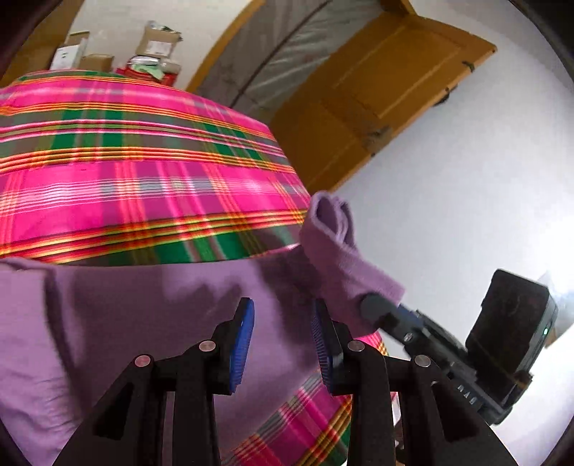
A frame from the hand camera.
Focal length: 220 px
<question>How far does the point at 404,389 lie from the point of view of this shot?</question>
<answer>64 millimetres</answer>
<question>How far is the point at 461,175 to the point at 392,374?</question>
<answer>1185 millimetres</answer>
<question>Camera distance of the point at 230,243?</question>
<answer>258 millimetres</answer>
<question>Depth ordering question: the point at 461,175 in front of the point at 146,151 relative to the camera? (Y/N)</question>
<answer>N</answer>
<question>What's the depth to the point at 354,294?</question>
<answer>135 millimetres</answer>
<question>camera to the point at 392,374 distance pls</question>
<answer>68 millimetres</answer>
